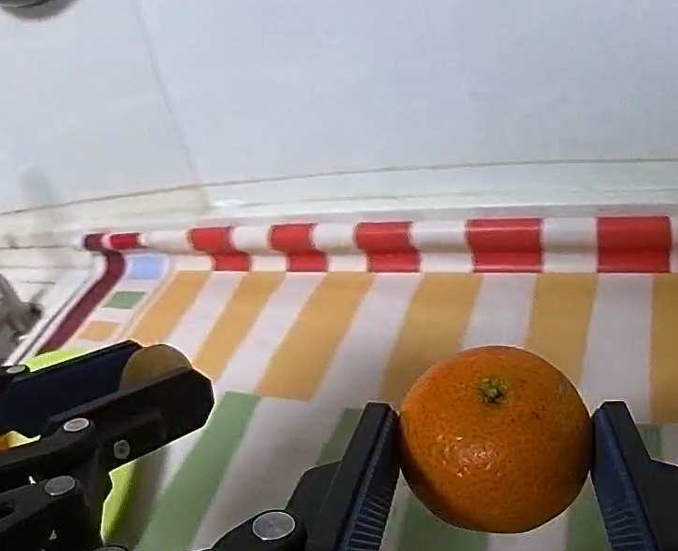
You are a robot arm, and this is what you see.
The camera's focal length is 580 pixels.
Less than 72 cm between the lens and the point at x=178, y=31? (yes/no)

yes

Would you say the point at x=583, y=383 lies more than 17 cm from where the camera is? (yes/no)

yes

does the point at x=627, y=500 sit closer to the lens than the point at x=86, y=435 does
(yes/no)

yes

